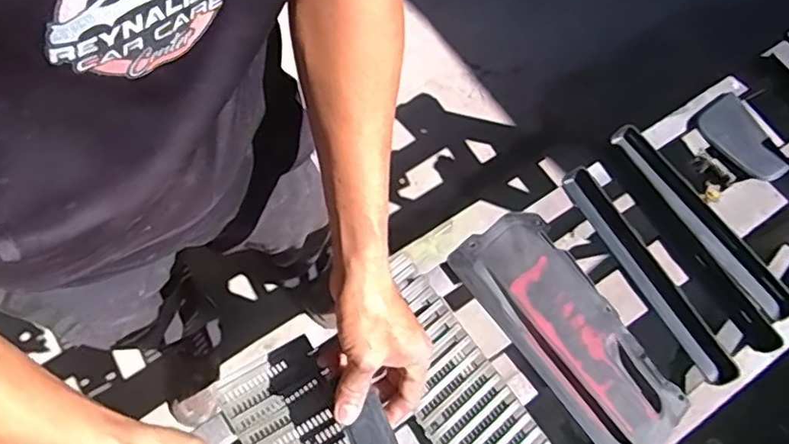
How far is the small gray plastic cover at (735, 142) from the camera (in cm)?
67.3
